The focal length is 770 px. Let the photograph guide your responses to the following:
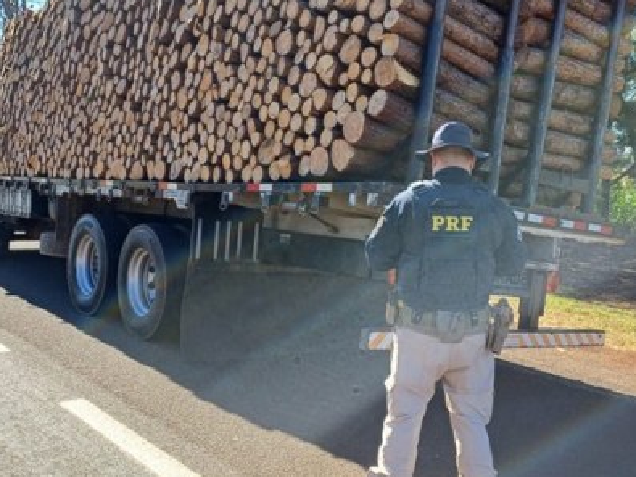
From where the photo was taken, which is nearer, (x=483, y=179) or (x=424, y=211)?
(x=424, y=211)

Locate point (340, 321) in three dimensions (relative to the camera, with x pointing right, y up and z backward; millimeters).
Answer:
(201, -725, -6762)

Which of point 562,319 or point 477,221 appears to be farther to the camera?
point 562,319

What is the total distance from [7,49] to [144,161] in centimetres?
517

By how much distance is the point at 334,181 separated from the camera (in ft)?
15.9

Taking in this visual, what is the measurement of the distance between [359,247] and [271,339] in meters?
1.32

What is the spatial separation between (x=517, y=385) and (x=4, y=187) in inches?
302

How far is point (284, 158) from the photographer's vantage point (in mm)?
5185

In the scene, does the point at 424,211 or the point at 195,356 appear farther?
the point at 195,356

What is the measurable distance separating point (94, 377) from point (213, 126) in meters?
2.03

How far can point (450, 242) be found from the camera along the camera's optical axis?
3346 millimetres

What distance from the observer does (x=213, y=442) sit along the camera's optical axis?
172 inches

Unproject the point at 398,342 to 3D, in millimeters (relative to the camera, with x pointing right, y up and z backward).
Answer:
(366, -469, -3481)

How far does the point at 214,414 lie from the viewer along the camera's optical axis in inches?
191

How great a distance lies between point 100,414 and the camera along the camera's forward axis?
15.6ft

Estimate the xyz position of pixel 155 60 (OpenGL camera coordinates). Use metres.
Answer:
(-1.42, 1.56, -6.75)

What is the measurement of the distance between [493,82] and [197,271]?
2.71 metres

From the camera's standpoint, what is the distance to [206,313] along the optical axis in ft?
20.1

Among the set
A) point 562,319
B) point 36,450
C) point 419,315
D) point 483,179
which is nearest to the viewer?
point 419,315

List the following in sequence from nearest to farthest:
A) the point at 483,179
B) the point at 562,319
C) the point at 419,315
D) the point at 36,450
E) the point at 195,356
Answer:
1. the point at 419,315
2. the point at 36,450
3. the point at 483,179
4. the point at 195,356
5. the point at 562,319

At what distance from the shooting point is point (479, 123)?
4.89m

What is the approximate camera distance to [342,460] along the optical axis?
4210 mm

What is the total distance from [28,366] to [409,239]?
11.7 ft
